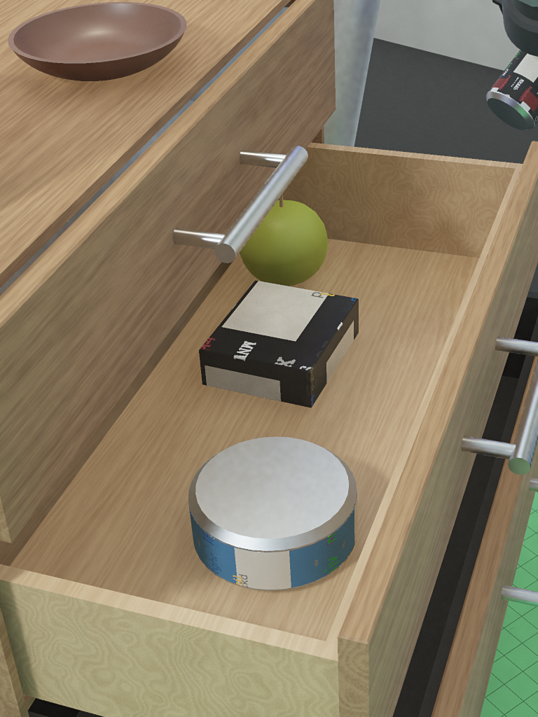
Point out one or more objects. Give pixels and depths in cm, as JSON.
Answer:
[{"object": "box", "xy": [280, 343], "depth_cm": 69.6}, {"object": "bowl", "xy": [98, 40], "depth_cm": 64.5}]

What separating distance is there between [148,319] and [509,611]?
402mm

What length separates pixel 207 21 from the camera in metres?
0.676

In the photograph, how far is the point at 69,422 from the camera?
19.45 inches

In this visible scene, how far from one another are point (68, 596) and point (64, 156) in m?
0.200

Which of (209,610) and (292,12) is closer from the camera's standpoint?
(209,610)

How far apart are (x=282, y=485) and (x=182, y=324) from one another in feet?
0.697

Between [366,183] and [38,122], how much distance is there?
31.1cm

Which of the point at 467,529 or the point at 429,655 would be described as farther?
the point at 467,529

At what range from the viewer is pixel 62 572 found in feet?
1.920

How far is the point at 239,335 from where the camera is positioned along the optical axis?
70.6 cm

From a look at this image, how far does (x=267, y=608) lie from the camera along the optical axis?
0.558 m

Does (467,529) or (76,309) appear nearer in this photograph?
(76,309)

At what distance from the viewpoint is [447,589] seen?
2.281 ft

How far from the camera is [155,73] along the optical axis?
61.1 cm

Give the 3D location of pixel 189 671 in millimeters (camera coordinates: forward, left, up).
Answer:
(474, 33, -129)

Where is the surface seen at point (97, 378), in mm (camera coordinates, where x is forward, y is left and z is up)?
(513, 76, -9)

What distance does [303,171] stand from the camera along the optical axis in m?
0.829
